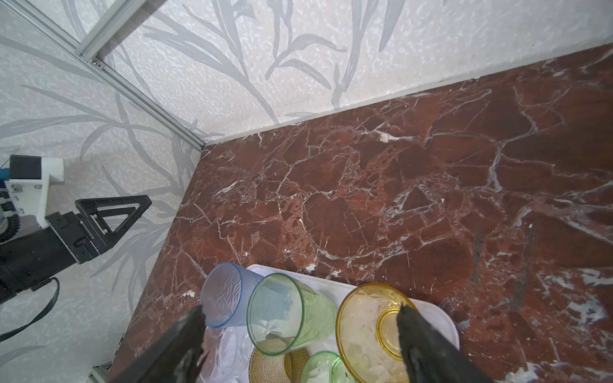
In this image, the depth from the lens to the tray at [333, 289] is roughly thirty-seven centimetres.
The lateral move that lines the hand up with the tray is six centimetres right.
